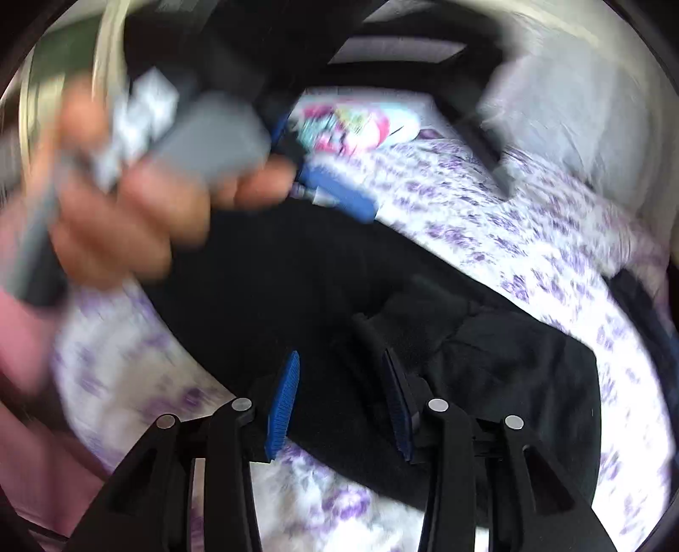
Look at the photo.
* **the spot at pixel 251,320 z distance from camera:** 17.3 cm
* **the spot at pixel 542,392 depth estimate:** 15.5 cm
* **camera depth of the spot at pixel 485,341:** 18.9 cm
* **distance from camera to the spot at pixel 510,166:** 54.8 cm
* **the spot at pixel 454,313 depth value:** 20.0 cm
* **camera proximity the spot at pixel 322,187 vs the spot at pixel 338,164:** the spot at pixel 322,187
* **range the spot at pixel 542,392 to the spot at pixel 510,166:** 64.9 cm
